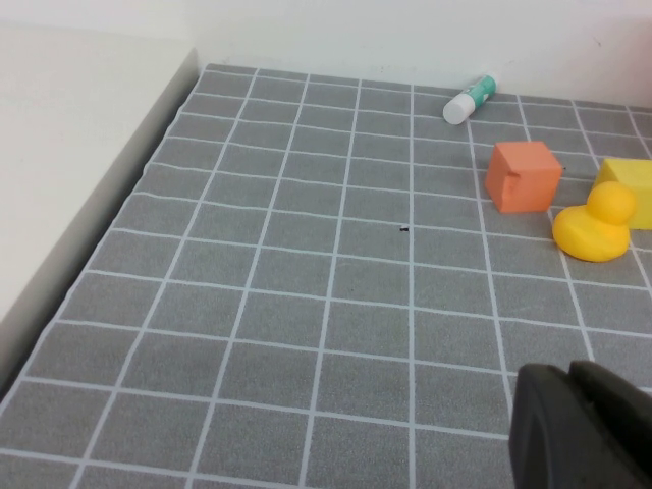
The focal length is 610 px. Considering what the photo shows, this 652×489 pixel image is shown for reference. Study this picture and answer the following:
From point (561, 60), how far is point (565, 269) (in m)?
0.277

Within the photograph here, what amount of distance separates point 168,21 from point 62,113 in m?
0.176

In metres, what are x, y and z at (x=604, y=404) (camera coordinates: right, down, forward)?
(0.043, 0.023, 0.094)

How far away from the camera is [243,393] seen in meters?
0.328

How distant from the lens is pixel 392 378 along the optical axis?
1.120ft

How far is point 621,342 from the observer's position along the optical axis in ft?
1.219

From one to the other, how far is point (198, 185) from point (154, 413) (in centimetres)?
21.1

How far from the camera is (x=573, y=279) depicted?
41.5cm

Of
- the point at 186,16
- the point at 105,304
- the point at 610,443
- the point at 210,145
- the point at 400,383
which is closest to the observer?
the point at 610,443

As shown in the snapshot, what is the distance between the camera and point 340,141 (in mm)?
544

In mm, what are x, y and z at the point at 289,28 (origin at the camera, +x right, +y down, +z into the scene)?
(-32, -226, 621)

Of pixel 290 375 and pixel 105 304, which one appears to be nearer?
pixel 290 375

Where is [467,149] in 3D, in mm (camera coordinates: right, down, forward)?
(128, -91, 545)

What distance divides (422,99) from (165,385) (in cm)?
41.0

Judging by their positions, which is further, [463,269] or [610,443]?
[463,269]

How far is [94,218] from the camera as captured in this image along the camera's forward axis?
0.440 m

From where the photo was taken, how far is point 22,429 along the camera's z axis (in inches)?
11.98

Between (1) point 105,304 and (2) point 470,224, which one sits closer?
(1) point 105,304

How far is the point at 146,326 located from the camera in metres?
0.361

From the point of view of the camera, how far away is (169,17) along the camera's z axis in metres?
0.634

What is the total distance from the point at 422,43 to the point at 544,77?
127mm

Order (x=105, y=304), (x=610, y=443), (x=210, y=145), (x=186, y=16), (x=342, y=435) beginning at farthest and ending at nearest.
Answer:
(x=186, y=16) → (x=210, y=145) → (x=105, y=304) → (x=342, y=435) → (x=610, y=443)

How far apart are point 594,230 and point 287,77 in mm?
353
